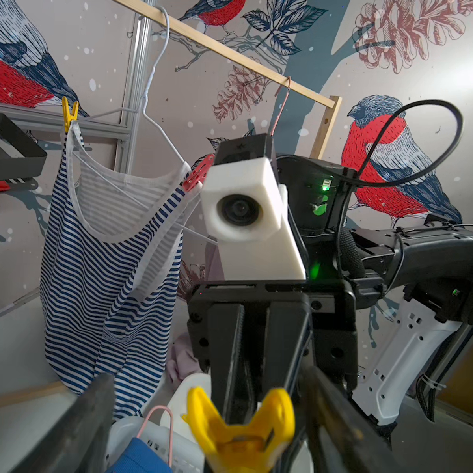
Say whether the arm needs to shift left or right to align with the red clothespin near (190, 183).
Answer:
Left
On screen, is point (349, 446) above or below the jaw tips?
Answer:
Below
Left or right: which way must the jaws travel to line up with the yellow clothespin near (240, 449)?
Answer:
Right
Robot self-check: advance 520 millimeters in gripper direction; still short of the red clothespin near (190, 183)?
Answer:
No
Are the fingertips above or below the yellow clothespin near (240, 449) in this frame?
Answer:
Above
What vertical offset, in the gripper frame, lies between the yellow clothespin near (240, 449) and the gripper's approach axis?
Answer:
Down by 5 millimeters
